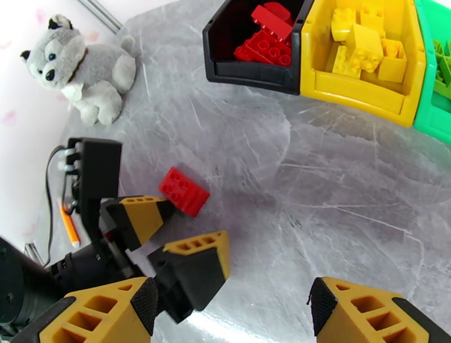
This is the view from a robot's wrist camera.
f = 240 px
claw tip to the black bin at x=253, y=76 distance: 8.6 in.
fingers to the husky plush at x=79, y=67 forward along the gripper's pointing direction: 11.3 in.
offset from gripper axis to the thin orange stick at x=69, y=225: 11.8 in left, 6.3 in down.
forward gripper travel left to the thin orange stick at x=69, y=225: 8.2 in.
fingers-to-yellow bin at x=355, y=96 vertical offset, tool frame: 2.4 in up.
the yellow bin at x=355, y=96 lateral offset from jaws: 4.4 in right.
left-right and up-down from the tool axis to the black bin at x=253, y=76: 0.9 in right, 2.6 in up.
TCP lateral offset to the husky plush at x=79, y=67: 10.0 in left.
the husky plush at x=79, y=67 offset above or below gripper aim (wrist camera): 4.0 in up.
